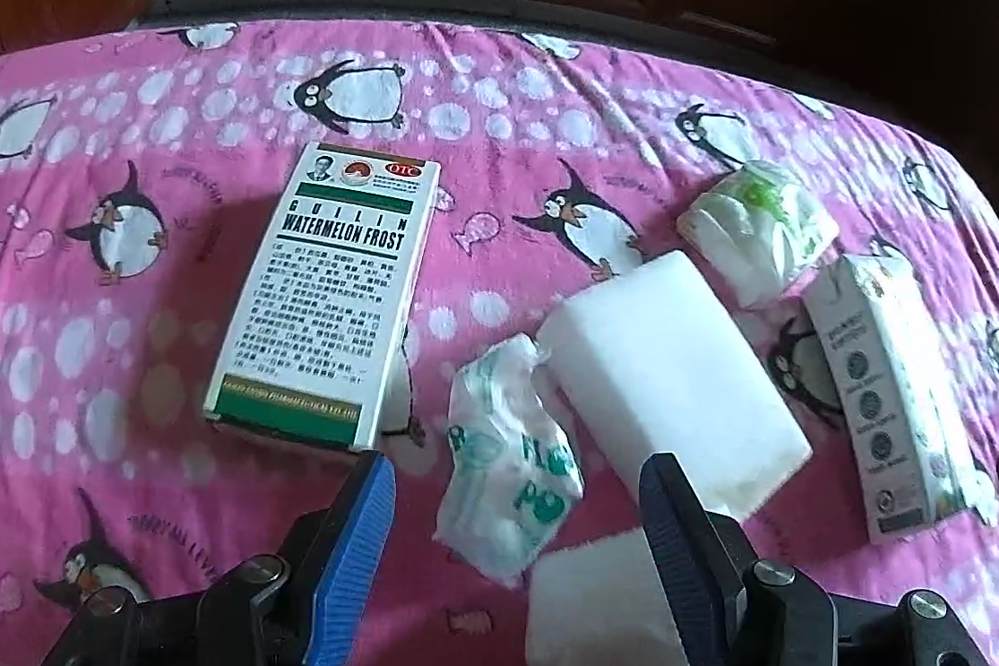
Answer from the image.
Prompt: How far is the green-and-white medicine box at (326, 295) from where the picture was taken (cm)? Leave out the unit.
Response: 15.6

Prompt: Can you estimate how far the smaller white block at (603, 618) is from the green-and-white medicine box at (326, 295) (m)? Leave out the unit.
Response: 0.118

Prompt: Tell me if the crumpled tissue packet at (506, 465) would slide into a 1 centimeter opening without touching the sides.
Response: no

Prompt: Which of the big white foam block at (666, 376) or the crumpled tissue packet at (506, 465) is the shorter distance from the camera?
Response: crumpled tissue packet

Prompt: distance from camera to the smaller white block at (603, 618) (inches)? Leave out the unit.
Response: 5.0

